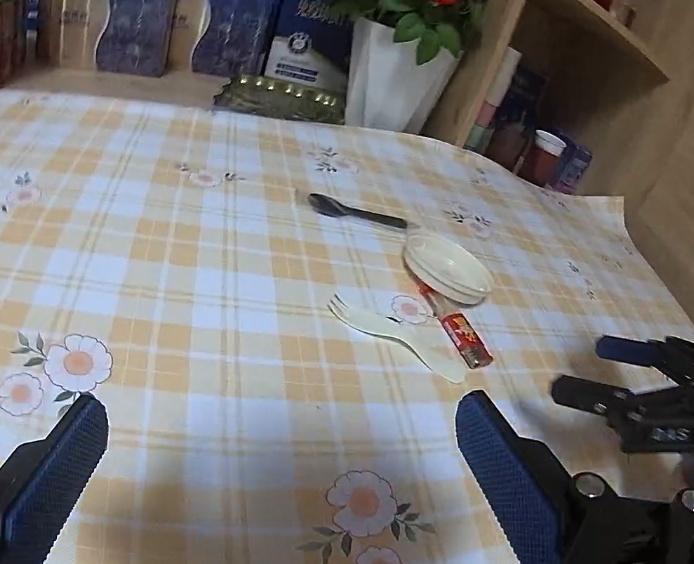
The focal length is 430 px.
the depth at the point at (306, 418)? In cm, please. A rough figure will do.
24 cm
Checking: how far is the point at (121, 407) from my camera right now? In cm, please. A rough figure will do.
20 cm
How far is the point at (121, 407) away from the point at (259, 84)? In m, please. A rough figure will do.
0.68 m
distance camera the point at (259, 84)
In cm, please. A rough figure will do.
72 cm
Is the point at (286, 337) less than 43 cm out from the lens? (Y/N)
Y
